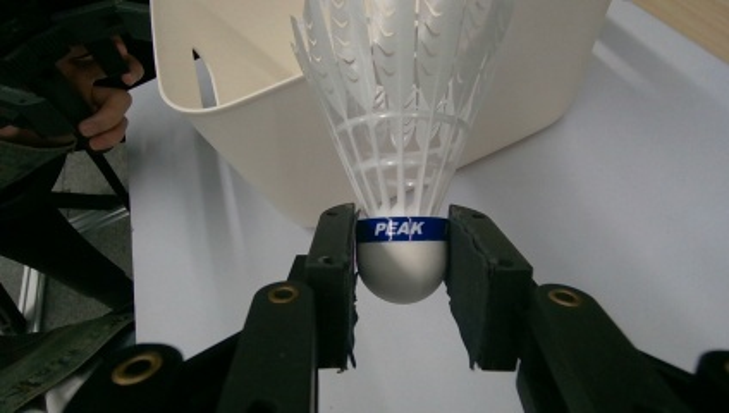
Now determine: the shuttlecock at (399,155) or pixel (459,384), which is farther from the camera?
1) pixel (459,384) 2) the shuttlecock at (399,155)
1
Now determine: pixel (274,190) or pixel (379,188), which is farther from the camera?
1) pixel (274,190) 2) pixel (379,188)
1
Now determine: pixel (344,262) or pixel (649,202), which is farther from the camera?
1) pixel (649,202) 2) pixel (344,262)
1
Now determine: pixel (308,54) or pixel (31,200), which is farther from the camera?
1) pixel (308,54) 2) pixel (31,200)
2
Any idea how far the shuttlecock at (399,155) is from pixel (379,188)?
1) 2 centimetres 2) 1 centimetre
2
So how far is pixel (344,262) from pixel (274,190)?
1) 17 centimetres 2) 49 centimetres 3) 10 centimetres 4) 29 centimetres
1
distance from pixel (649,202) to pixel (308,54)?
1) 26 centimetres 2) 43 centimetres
1
